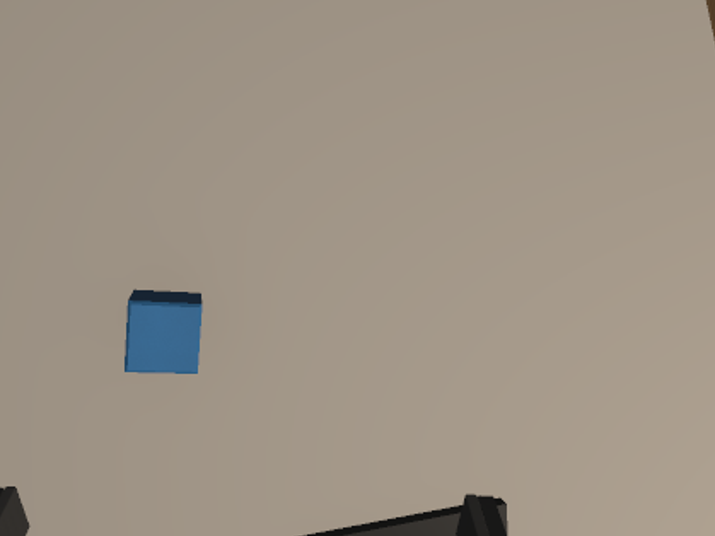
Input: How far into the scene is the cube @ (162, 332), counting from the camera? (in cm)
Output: I'd estimate 21.5 cm.
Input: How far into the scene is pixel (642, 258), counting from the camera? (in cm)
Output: I'd estimate 28.1 cm.
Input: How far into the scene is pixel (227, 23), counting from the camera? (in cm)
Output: I'd estimate 23.2 cm.
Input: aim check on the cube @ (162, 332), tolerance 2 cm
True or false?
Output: False.
